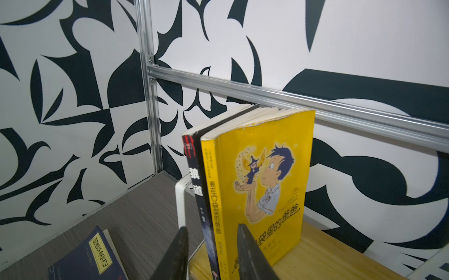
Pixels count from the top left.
The distance from the fingertips to the dark neighbour at <194, 179> is 0.064 m.
